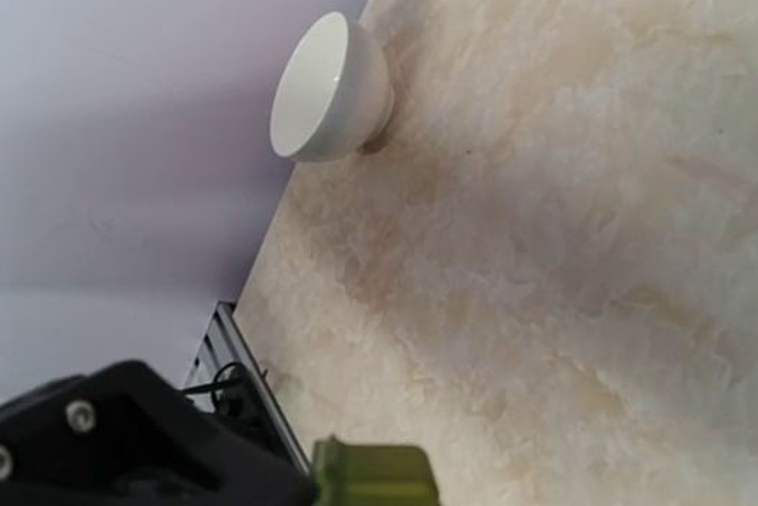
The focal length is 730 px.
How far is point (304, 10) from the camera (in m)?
0.679
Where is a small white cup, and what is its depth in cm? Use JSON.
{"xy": [333, 98], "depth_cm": 50.8}
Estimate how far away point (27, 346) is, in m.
0.724
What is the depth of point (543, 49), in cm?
42.6
